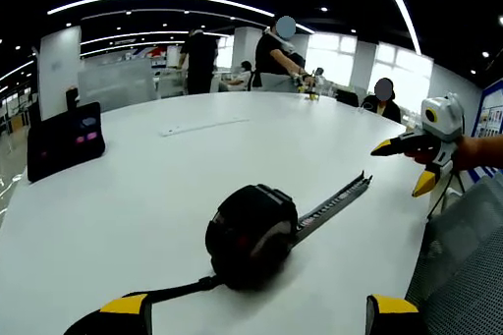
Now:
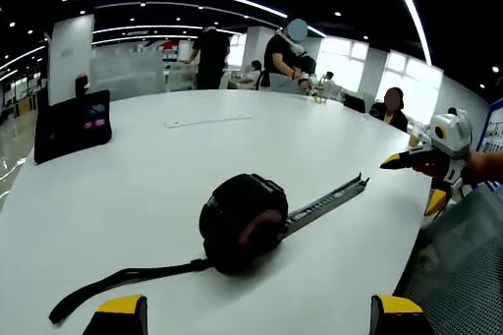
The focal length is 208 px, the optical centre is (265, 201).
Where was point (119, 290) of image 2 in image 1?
hidden
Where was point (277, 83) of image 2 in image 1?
[271, 83]
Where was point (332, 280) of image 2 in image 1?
[345, 286]
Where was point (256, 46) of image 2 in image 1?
[245, 47]
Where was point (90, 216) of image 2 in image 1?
[90, 237]
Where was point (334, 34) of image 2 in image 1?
[322, 30]
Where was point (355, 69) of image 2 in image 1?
[344, 63]
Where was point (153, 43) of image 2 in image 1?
[141, 51]
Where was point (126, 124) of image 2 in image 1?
[119, 135]
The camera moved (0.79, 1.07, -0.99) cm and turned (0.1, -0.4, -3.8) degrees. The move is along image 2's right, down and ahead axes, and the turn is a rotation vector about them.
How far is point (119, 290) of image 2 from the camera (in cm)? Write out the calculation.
Same point in image 1: hidden, so can't triangulate
Depth ~ 14.8 cm
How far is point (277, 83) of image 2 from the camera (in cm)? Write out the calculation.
Same point in image 1: (271, 83)
Lens distortion: too large to triangulate
Depth ~ 141.1 cm
